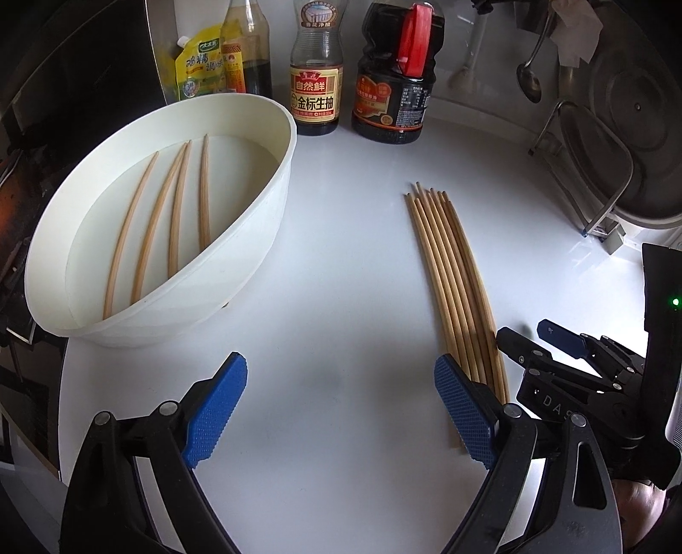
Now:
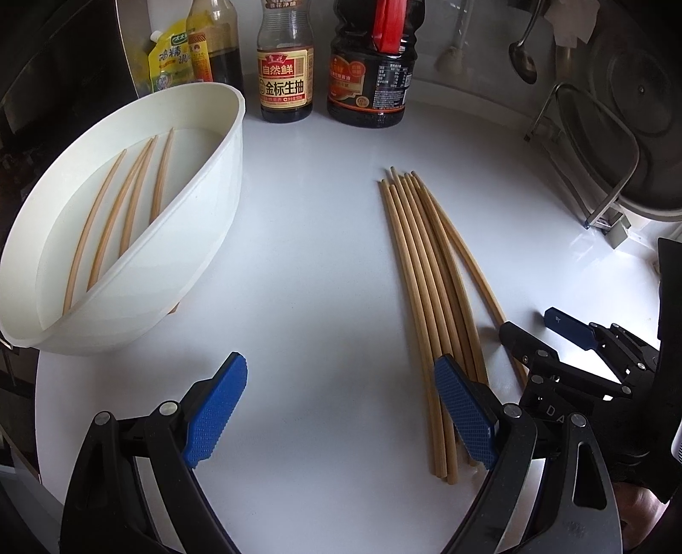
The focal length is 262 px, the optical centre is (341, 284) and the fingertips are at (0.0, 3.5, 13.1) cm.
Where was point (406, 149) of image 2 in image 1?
[422, 165]
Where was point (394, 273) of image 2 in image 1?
[423, 281]
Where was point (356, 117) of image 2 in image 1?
[379, 133]
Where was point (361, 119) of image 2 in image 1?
[384, 135]
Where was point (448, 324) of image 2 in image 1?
[469, 326]
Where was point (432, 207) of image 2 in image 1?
[457, 222]
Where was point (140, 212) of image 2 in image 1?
[186, 214]
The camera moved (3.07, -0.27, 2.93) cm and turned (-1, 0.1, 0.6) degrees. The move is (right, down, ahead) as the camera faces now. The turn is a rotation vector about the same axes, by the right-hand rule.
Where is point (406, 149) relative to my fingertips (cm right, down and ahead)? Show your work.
In image 1: (422, 165)
Lens distortion: too large to triangulate
Depth ≈ 25.9 cm
Right of the camera ≈ 7.3 cm
Down from the camera ≈ -15.1 cm
Offset = (right, down, depth) - fingertips = (7.3, -15.1, 25.9) - (0.0, 3.5, 13.1) = (7.3, -18.6, 12.8) cm
Between the fingers? no
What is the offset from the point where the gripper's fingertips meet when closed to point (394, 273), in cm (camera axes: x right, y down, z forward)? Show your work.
In image 1: (423, 281)
Lens distortion: too large to triangulate
Depth ≈ 18.3 cm
Right of the camera = (x - centre x) · depth / focal length = (394 - 341) · 18.3 / 262 = 3.7 cm
Down from the camera = (y - centre y) · depth / focal length = (273 - 284) · 18.3 / 262 = -0.8 cm
Offset = (right, down, depth) - fingertips = (3.7, -0.8, 18.3) - (0.0, 3.5, 13.1) = (3.7, -4.3, 5.2) cm
Between the fingers? no
